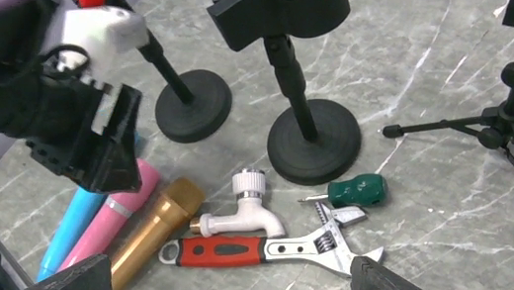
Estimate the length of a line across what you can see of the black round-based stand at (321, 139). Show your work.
Physical size ≈ 10.8 cm
Endpoints: (271, 161), (358, 124)
Size in the image = sqrt((358 - 271)^2 + (161 - 124)^2) = 95 px
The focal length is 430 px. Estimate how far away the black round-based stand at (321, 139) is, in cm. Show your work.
Distance from the camera = focal length * physical size / size in the image = 430 * 10.8 / 95 = 48.9 cm
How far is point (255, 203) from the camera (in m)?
0.483
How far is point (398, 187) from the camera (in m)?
0.461
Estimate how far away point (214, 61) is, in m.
0.612
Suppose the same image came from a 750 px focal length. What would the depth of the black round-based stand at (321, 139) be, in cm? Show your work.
Distance from the camera = focal length * physical size / size in the image = 750 * 10.8 / 95 = 85.3 cm
